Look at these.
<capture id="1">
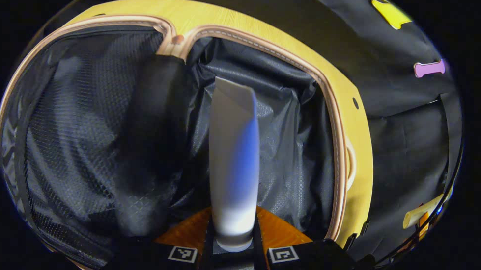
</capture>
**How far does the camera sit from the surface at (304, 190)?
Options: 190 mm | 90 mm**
190 mm

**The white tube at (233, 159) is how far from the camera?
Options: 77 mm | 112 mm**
77 mm

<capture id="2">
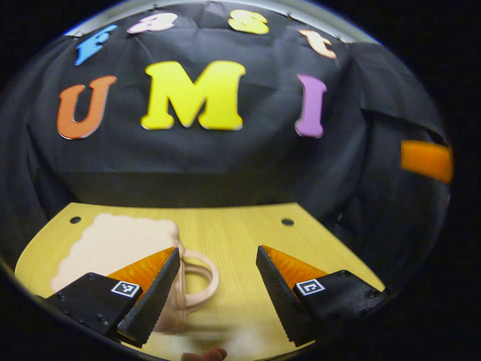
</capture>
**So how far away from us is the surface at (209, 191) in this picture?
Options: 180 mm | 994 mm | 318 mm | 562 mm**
562 mm

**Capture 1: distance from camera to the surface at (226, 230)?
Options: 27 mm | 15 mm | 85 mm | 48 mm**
85 mm

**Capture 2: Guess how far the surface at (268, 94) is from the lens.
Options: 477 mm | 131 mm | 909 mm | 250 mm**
477 mm

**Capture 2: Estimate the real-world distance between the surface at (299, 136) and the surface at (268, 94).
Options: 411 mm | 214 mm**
214 mm

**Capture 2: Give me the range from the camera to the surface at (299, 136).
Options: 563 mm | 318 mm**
563 mm

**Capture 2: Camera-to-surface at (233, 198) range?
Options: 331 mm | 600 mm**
600 mm

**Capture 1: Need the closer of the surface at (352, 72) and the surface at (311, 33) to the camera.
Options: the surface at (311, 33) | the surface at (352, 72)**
the surface at (311, 33)

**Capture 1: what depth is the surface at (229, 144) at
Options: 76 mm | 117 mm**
76 mm

